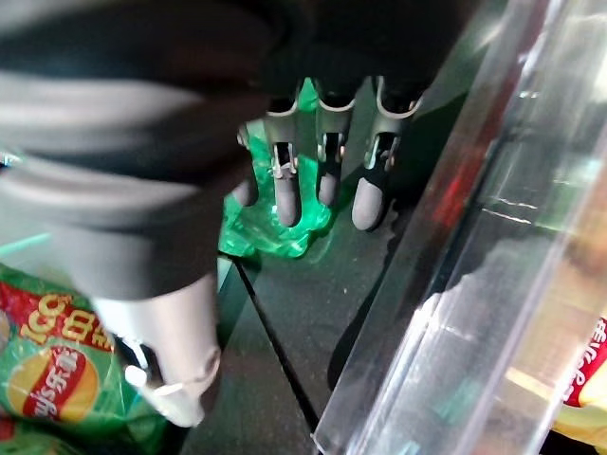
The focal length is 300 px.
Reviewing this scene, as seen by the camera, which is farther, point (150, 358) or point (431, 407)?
point (431, 407)

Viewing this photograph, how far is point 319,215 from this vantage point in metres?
0.207

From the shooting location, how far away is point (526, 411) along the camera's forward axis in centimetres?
8.4

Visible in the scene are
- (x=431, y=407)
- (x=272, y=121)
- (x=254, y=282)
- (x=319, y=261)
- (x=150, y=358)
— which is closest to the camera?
(x=150, y=358)

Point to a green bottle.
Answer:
(276, 228)

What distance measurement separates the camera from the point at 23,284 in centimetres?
26.8

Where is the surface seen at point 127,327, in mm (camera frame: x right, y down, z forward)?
(-36, 19, 66)

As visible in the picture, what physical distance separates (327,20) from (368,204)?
9.9 centimetres

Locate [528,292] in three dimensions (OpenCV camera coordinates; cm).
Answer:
(6.9, 1.4, 8.6)

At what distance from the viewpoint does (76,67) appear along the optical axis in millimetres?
40

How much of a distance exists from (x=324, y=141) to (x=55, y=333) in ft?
0.943

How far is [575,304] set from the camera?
84 mm

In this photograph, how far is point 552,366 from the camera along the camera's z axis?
0.084 meters

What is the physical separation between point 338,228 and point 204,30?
0.505ft

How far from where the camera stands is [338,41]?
0.064 m

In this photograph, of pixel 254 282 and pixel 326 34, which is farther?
pixel 254 282

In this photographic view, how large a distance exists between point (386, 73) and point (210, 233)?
0.209 ft

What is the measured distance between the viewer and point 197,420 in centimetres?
8.6
